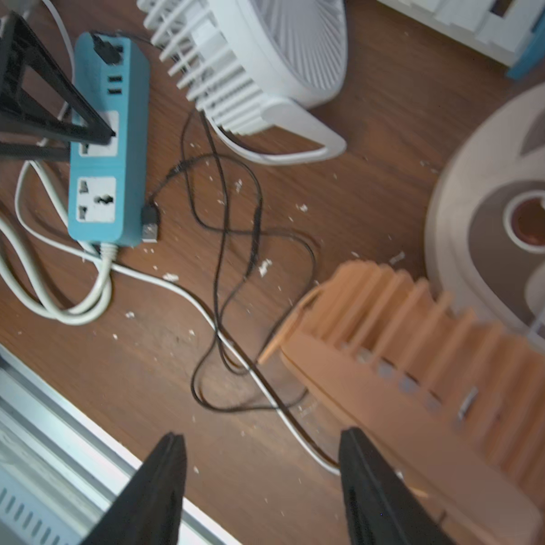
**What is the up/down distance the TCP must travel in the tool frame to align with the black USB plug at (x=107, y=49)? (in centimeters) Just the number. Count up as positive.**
+12.8

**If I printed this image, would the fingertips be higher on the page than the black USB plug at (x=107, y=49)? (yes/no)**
no

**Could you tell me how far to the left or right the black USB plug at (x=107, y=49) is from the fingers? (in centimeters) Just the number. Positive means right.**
-11.4

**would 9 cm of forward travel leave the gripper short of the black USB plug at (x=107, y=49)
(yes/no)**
yes

